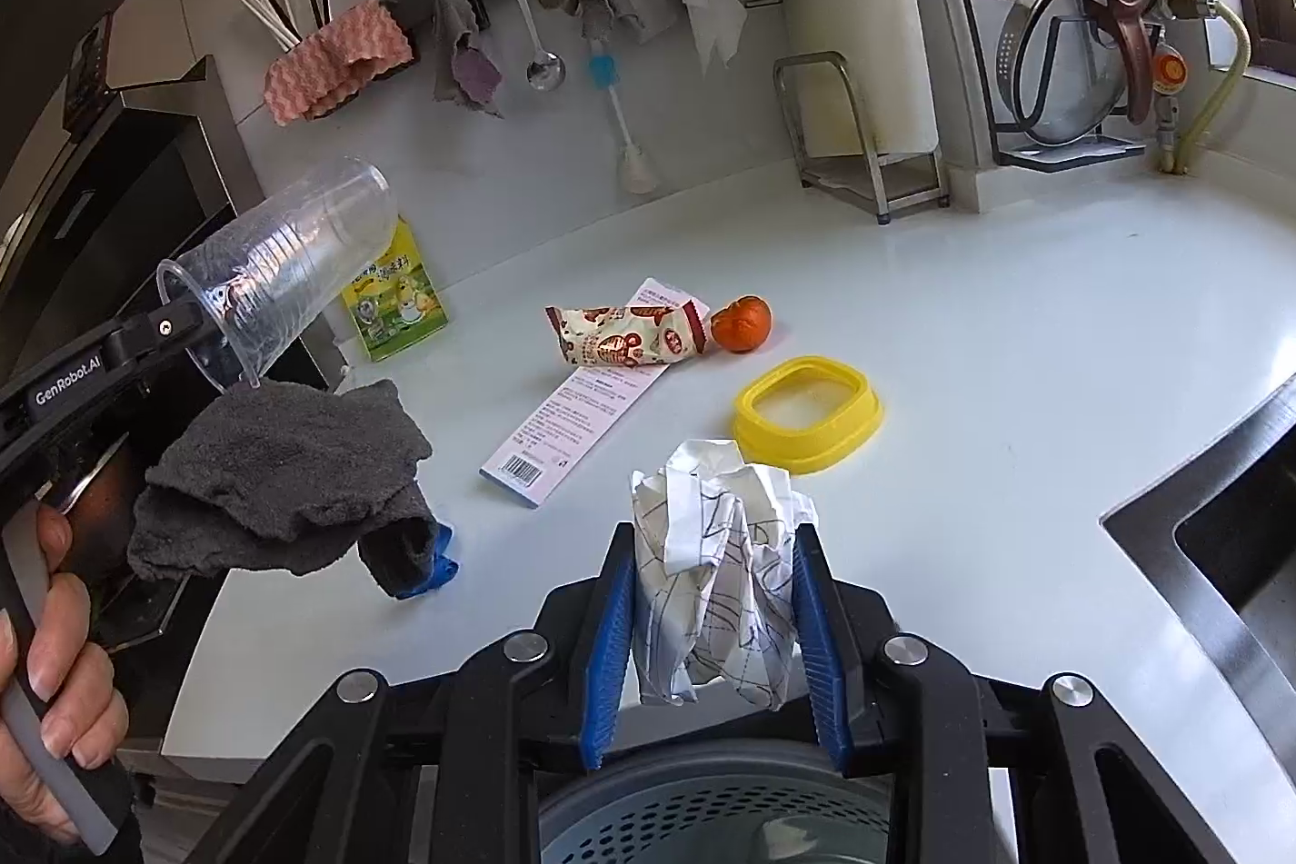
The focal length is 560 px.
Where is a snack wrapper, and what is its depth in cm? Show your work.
Location: (630, 337)
Edge pixels: (559, 337), (704, 332)
Size in the image = √((704 − 559)² + (337 − 332)²) = 145 px
Physical size ≈ 10.0 cm
Depth = focal length × physical size / size in the image = 560 × 10.0 / 145 = 38.6 cm
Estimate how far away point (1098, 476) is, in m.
0.20
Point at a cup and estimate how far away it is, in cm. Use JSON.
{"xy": [284, 269], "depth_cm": 14.5}
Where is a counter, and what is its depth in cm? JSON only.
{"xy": [1030, 387], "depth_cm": 25.8}
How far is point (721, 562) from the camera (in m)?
0.10
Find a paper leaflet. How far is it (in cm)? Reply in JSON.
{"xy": [584, 423], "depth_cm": 33.6}
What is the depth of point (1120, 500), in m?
0.19
